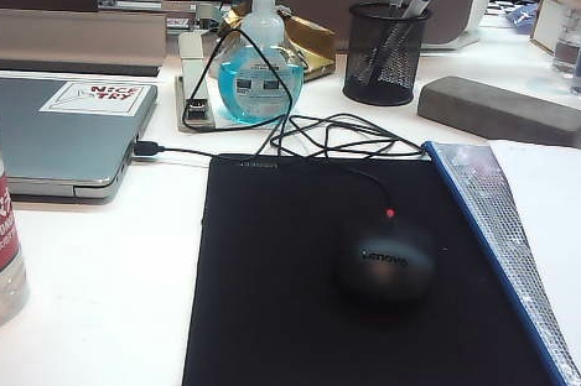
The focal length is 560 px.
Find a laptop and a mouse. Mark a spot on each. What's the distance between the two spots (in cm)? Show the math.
Laptop: at (68, 130), depth ~ 50.6 cm
Mouse: at (384, 256), depth ~ 34.0 cm
Offset in the image plane ~ 26.1 cm
Depth offset = 50.6 - 34.0 = 16.6 cm
Straight-line distance = sqrt(offset in the image plane**2 + depth offset**2) = sqrt(26.1**2 + 16.6**2) = 30.9 cm
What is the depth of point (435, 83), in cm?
61.1
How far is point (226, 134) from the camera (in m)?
0.564
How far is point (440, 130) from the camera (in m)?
0.594
